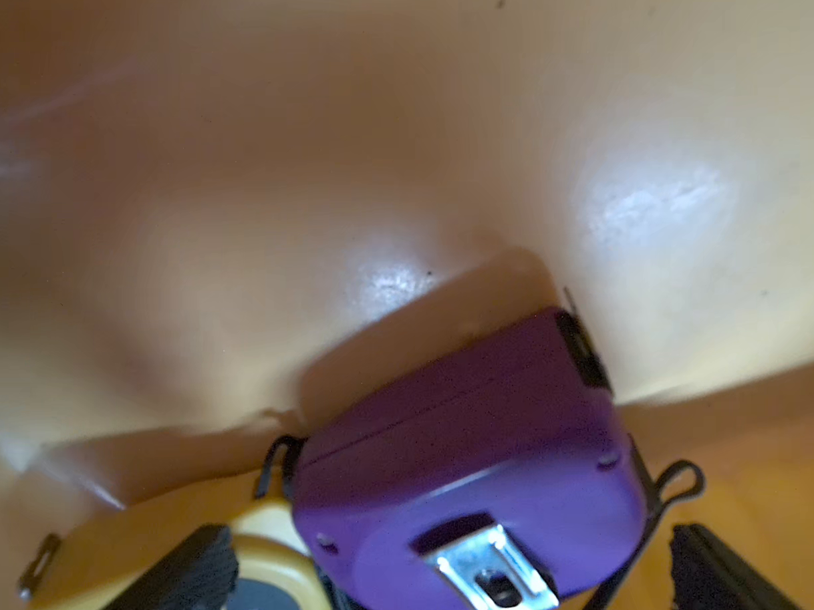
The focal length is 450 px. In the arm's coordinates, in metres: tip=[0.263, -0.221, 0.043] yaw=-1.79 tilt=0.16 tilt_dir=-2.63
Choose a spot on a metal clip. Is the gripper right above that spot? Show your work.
Metal clip: at (505, 592)
Going straight down, the gripper lands at: (440, 548)
Offset right in the image ≈ 0.013 m
Offset up in the image ≈ -0.008 m
Image right, in the arm's axes = (cos(yaw), sin(yaw)) = (cos(-1.79), sin(-1.79)) = (-0.217, -0.976)
Image up, in the arm's axes = (-sin(yaw), cos(yaw)) = (0.976, -0.217)
Move = offset right · image right + offset up · image up = 0.013 · (-0.217, -0.976) + (-0.008) · (0.976, -0.217) = (-0.011, -0.011) m
New position = tip + move = (0.263, -0.221) + (-0.011, -0.011) = (0.252, -0.232) m
Distance to move = √((-0.011)² + (-0.011)²) = 0.016 m
Lined up (within 0.02 m)? 0.016 < 0.02, so yes
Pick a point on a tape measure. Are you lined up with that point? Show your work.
Tape measure: at (82, 569)
Going straight down, the gripper lands at: (440, 548)
Offset right in the image ≈ -0.079 m
Offset up in the image ≈ -0.007 m
Image right, in the arm's axes = (cos(yaw), sin(yaw)) = (cos(-1.79), sin(-1.79)) = (-0.217, -0.976)
Image up, in the arm's axes = (-sin(yaw), cos(yaw)) = (0.976, -0.217)
Move = offset right · image right + offset up · image up = -0.079 · (-0.217, -0.976) + (-0.007) · (0.976, -0.217) = (0.010, 0.079) m
New position = tip + move = (0.263, -0.221) + (0.010, 0.079) = (0.273, -0.142) m
Distance to move = √(0.010² + 0.079²) = 0.080 m
Lined up (within 0.02 m)? 0.080 ≥ 0.02, so no
